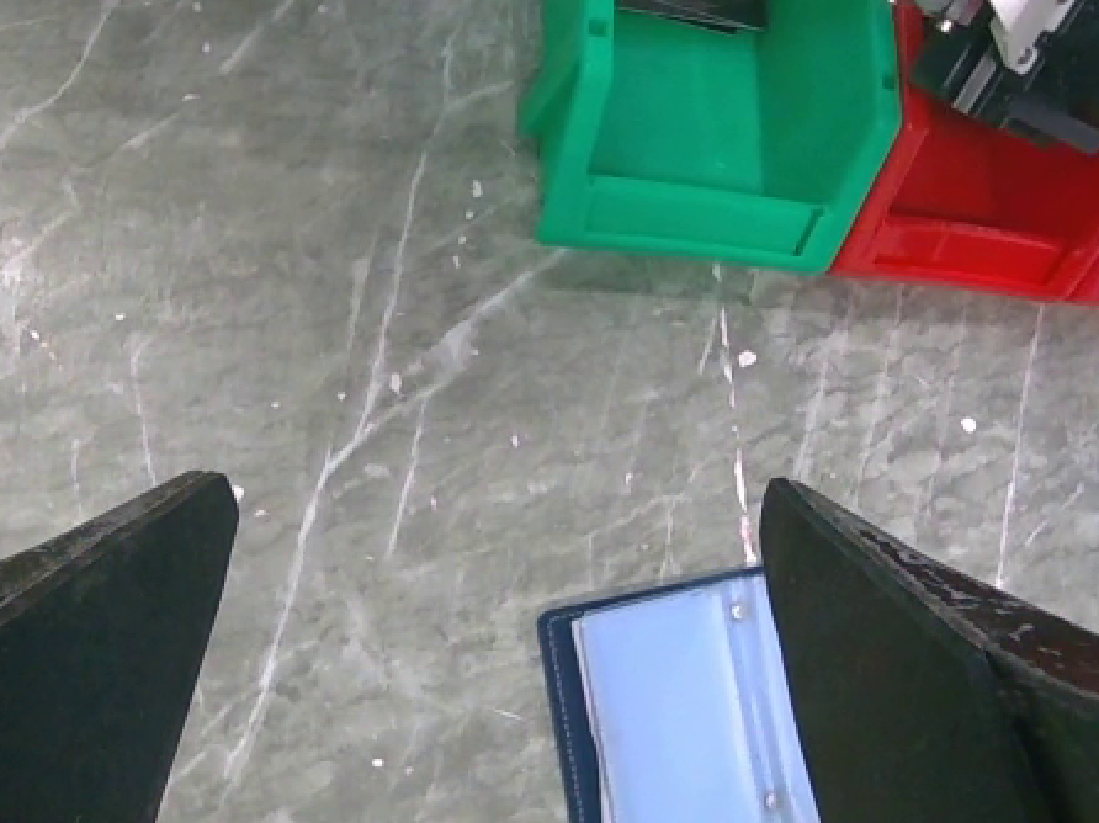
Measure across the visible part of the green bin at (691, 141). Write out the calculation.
Physical span ≈ 12.5 cm
Edges: (545, 27), (890, 27)
Apparent span = 890 - 545 = 345 px
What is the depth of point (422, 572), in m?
0.34
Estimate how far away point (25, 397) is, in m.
0.31
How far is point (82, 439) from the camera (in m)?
0.32
